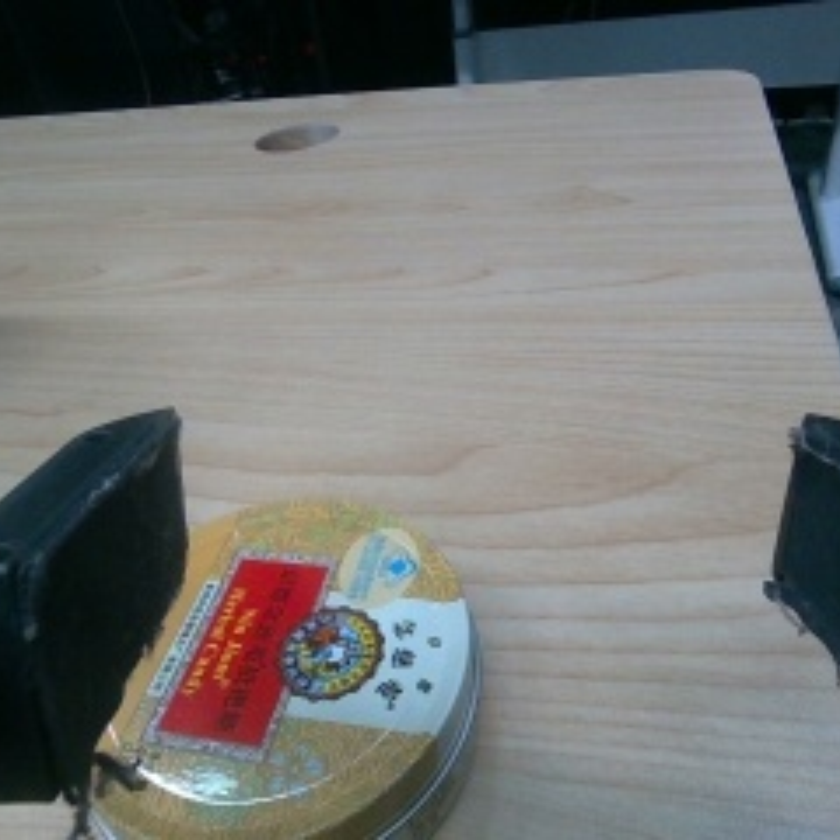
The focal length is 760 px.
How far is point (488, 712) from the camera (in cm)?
14.1
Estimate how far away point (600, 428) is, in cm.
20.1
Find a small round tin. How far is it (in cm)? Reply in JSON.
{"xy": [288, 729], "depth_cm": 11.8}
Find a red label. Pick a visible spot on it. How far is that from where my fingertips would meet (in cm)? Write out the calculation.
Where the fingertips would meet: pixel (465, 463), depth ~ 11.2 cm
Red label: pixel (222, 708), depth ~ 12.2 cm
Forward = object depth - fingertip depth = 12.2 - 11.2 = 1.0 cm
Right of the fingertips ~ -3.8 cm
Down from the fingertips ~ 4.0 cm
Straight-line distance = sqrt(forward**2 + right**2 + down**2) = sqrt(1.0**2 + (-3.8)**2 + 4.0**2) = 5.6 cm
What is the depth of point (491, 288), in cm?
26.6
